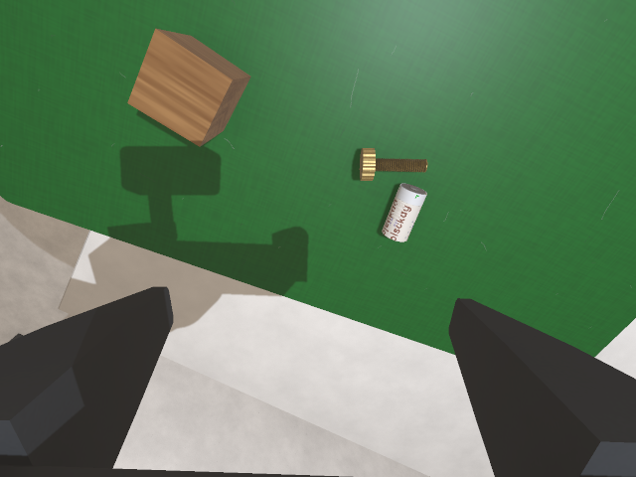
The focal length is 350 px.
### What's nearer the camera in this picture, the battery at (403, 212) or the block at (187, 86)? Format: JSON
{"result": "block"}

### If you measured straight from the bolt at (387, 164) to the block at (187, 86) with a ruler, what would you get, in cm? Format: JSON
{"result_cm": 16.9}

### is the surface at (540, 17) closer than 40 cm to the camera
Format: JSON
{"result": true}

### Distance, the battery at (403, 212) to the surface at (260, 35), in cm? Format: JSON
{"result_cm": 19.1}

